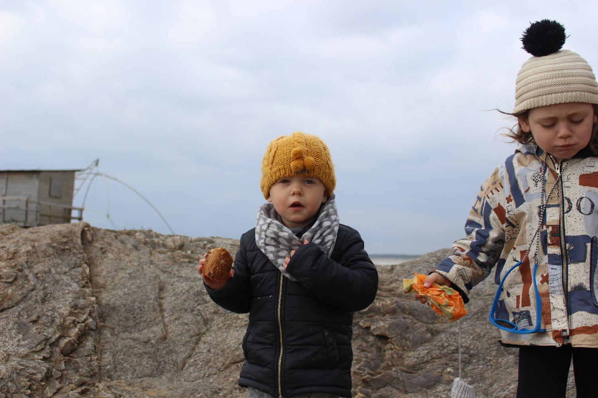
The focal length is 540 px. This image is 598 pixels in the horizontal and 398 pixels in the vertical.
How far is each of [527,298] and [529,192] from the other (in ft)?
1.78

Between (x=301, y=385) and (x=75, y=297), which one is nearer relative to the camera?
(x=301, y=385)

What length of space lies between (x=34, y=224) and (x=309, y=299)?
20330 mm

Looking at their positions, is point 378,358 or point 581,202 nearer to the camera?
point 581,202

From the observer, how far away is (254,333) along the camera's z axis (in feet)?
9.50

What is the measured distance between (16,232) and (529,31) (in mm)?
4889

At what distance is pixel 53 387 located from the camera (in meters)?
3.63

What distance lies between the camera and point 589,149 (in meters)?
2.66

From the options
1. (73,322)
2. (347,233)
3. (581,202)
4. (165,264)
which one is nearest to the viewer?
(581,202)

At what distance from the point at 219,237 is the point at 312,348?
408 cm

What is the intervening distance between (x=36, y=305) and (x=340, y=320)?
2636mm

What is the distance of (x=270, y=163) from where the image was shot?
3068 millimetres

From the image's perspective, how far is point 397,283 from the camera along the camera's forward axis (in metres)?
5.47

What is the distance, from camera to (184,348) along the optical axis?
4430 millimetres

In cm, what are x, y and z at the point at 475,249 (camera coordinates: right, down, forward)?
(96, 28, 290)

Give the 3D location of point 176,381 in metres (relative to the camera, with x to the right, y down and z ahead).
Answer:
(-0.94, 1.39, 4.09)

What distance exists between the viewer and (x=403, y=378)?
162 inches

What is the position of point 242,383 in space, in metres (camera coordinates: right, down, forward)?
(-0.30, 0.98, 2.83)

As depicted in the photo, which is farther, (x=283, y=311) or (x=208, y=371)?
(x=208, y=371)

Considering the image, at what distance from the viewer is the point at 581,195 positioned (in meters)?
2.60

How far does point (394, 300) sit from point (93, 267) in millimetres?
2828

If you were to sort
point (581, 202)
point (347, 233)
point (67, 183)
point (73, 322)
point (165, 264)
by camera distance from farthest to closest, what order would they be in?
point (67, 183) > point (165, 264) > point (73, 322) > point (347, 233) > point (581, 202)

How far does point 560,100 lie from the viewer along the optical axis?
2578mm
